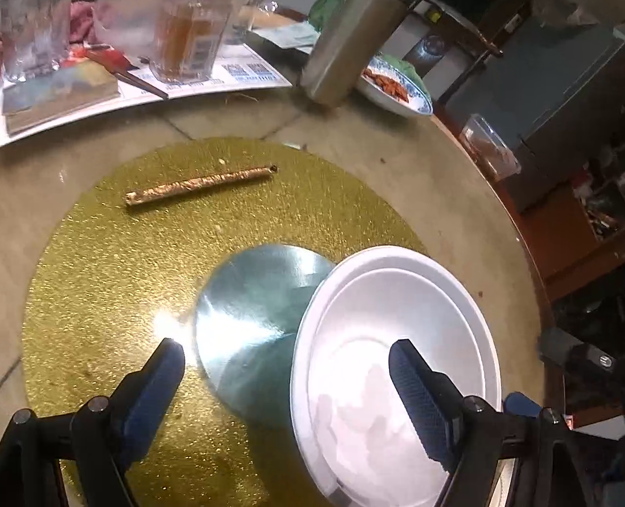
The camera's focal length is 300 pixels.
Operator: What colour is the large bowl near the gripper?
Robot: White
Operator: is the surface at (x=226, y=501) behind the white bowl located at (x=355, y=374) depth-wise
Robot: No
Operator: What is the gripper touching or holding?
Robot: The gripper's right finger is inside a white bowl, but its jaws are open and not clamped on it.
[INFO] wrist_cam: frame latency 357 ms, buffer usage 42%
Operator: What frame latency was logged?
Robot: The logged frame latency was 357 ms.
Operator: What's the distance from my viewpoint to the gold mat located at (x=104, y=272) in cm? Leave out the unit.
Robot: 14.0
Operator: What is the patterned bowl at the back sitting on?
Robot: the table
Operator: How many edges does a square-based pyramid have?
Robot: A square-based pyramid has eight edges.
